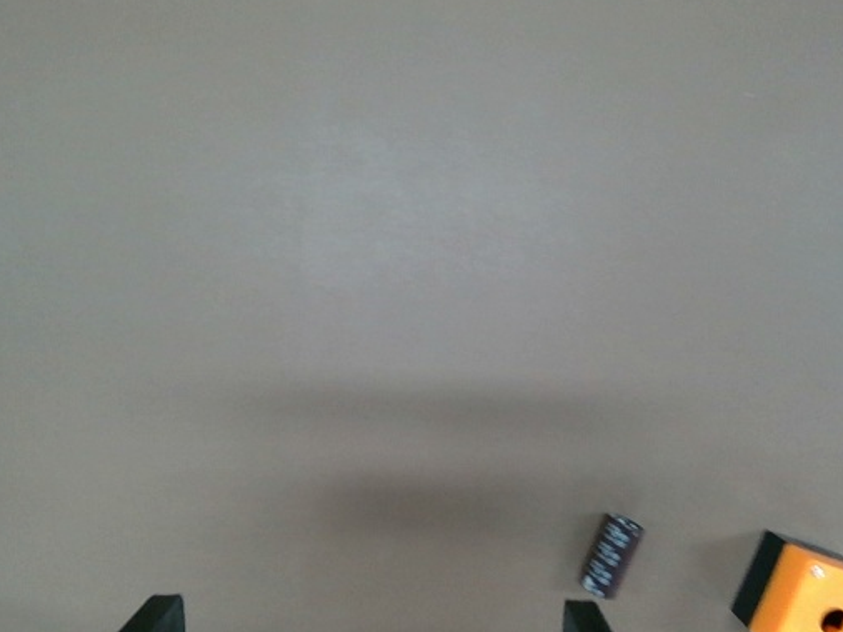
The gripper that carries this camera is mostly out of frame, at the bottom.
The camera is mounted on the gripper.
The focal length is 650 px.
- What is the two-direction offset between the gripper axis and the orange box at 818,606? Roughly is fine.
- right 0.30 m; down 0.14 m
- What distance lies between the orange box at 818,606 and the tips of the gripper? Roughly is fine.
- 0.44 m
